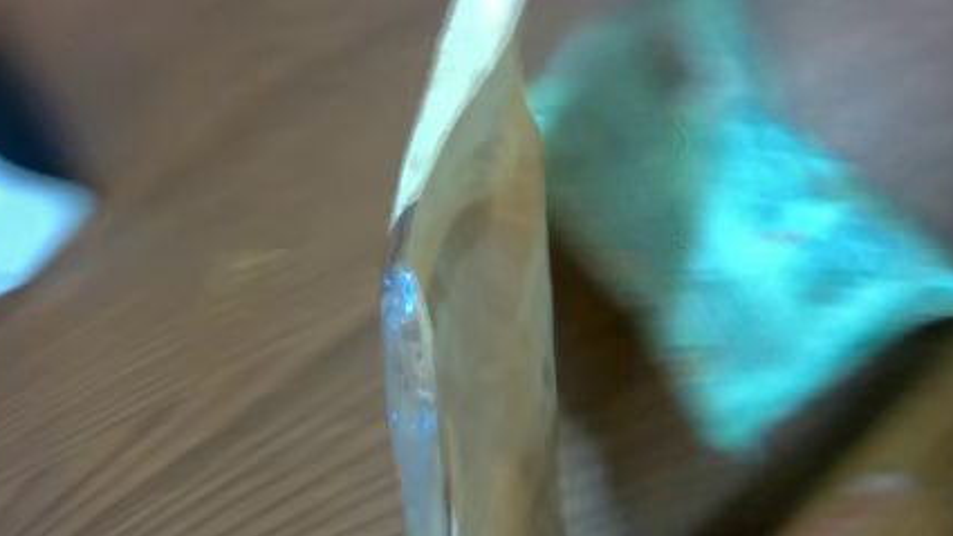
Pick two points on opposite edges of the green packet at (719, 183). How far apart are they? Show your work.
True size ≈ 13.3 cm
Endpoints: (602, 20), (852, 368)
Size in the image = √((852 - 602)² + (368 - 20)²) = 428 px
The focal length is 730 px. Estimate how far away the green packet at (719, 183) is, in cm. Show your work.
Depth = focal length · true size / size in the image = 730 · 13.3 / 428 = 22.7 cm
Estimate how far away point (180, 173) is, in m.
0.32
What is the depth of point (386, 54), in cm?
26.8
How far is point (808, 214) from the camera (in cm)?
21.4
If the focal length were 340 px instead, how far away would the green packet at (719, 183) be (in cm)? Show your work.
Depth = focal length · true size / size in the image = 340 · 13.3 / 428 = 10.6 cm
